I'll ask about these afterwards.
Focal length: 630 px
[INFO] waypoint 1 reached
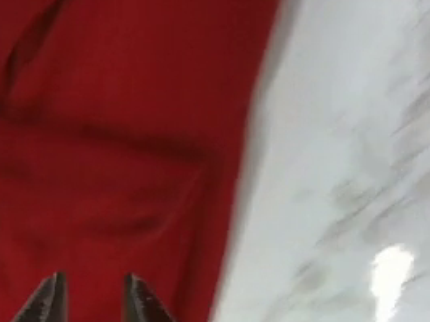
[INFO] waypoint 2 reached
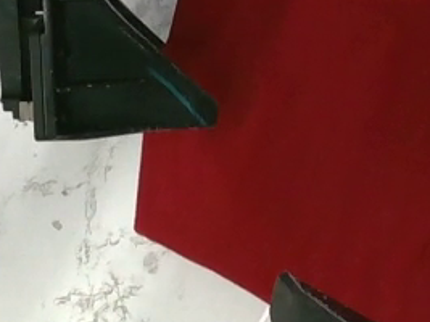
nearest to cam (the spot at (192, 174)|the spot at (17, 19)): spot at (17, 19)
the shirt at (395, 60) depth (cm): 29.5
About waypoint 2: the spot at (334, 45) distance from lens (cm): 31.2
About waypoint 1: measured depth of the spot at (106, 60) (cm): 29.4
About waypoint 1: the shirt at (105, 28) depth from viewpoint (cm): 29.3
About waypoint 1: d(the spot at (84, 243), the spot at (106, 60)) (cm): 8.7
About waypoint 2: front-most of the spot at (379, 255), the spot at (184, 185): spot at (379, 255)
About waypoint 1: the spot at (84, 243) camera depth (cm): 29.0
